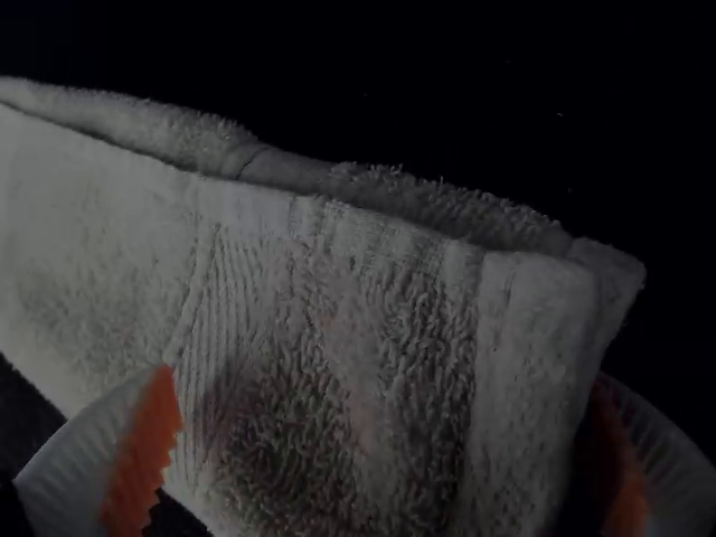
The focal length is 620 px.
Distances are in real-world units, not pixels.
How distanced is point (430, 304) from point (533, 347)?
22mm

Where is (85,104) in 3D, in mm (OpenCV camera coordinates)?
(-97, -61, 186)

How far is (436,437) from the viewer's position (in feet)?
0.300

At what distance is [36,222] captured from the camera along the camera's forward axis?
194 millimetres

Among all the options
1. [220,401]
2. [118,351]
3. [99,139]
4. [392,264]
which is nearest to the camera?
[392,264]

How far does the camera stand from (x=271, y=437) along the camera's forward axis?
4.44 inches

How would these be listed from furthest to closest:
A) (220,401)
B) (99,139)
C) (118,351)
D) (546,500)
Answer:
(99,139), (118,351), (220,401), (546,500)

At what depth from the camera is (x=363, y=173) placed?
0.396 feet

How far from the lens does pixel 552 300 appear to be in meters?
0.075

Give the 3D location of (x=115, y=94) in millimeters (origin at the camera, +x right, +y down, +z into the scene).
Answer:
(-83, -62, 182)

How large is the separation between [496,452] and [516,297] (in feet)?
0.073

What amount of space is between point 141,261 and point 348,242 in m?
0.070

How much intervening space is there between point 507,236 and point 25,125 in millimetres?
202

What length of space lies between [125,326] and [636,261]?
0.392 ft

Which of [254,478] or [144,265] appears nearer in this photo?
[254,478]

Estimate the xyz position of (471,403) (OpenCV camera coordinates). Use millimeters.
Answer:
(15, 18, 88)

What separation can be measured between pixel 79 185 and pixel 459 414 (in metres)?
0.148

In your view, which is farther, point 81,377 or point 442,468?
point 81,377

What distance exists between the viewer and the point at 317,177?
0.123 metres

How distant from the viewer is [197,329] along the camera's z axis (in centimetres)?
13.0

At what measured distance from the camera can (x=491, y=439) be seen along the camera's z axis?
84 mm

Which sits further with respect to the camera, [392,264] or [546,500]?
[392,264]

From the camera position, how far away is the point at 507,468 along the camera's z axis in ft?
0.267
